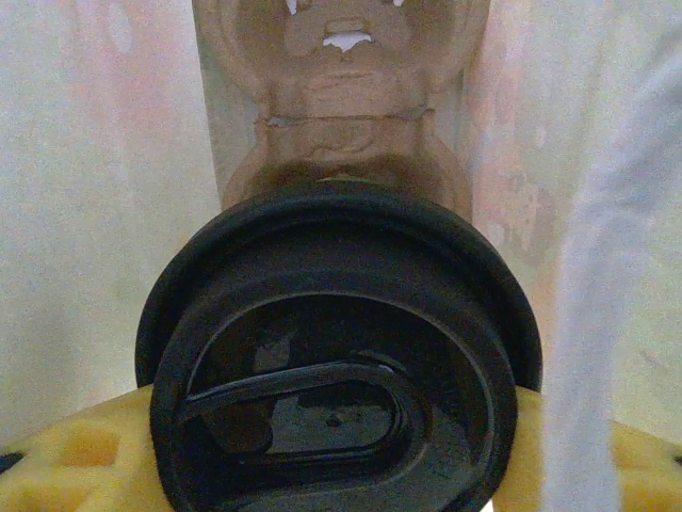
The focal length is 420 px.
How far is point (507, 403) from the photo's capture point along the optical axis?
0.257ft

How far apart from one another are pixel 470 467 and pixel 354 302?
0.041 meters

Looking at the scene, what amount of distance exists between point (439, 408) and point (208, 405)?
44mm

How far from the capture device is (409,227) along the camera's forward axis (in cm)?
8.5

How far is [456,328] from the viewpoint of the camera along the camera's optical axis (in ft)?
0.241

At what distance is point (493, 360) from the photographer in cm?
7.5

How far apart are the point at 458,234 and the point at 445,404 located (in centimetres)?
3.4

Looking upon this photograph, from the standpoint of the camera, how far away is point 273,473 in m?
0.086

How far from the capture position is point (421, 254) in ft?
0.273

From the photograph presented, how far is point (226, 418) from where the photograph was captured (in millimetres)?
83

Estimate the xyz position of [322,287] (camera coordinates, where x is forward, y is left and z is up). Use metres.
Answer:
(0.072, 0.004, -0.006)

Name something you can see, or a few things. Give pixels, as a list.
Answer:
- brown pulp cup carrier (341, 118)

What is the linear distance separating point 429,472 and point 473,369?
0.024 m

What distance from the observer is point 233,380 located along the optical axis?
0.266 feet

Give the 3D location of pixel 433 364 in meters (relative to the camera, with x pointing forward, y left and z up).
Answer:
(0.080, -0.017, -0.021)
